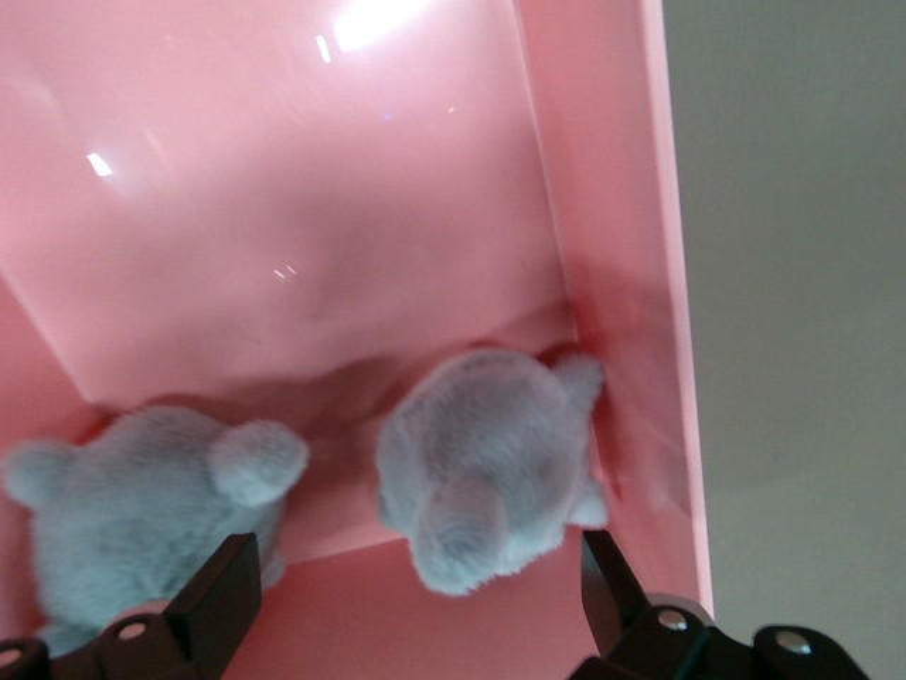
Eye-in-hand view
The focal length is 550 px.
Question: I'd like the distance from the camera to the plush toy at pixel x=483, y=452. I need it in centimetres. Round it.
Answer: 20

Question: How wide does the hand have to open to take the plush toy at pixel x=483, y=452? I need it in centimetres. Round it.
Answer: 8

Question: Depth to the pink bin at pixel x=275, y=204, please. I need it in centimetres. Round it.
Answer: 21

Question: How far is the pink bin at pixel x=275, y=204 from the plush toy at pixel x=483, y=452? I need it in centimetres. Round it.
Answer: 12

